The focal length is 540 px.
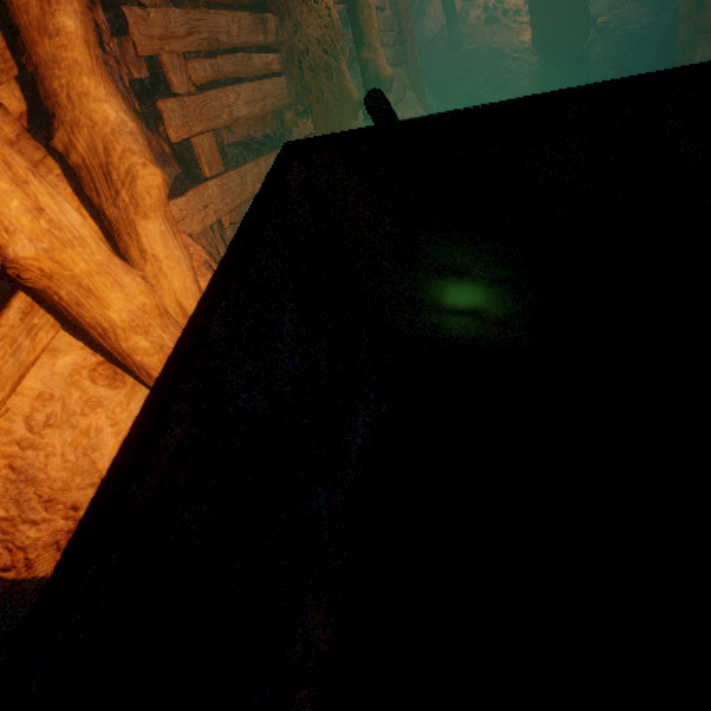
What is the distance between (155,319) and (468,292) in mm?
1851

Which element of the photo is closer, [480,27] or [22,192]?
[22,192]

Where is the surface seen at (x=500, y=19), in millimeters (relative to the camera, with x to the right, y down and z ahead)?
(3761, -8664, 13091)

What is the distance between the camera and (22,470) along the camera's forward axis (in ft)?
8.16

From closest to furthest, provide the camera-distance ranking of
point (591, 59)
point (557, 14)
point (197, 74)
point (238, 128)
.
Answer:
1. point (197, 74)
2. point (238, 128)
3. point (557, 14)
4. point (591, 59)

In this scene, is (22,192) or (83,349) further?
(83,349)

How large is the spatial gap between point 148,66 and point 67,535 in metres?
3.05

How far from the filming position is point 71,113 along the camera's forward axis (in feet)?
8.13

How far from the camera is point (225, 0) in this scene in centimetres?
397

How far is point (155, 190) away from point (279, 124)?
340 centimetres

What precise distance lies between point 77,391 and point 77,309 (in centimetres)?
42

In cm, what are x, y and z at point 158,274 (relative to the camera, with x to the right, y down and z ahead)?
(-100, -43, 285)

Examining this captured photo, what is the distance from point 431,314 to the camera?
4.82ft

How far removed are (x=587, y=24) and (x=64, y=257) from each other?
10.3 metres

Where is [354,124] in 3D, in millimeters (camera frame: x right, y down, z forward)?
(15, -2433, 5541)

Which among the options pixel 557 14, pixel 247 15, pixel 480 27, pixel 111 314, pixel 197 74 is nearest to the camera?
pixel 111 314

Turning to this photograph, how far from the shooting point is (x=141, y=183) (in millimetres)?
2606

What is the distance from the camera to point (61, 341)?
8.53 feet

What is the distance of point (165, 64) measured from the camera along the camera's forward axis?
3.40 m

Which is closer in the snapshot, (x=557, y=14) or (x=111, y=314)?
(x=111, y=314)

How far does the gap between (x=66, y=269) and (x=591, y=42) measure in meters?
12.0

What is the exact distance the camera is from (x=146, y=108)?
3.73m

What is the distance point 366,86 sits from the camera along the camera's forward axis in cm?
675
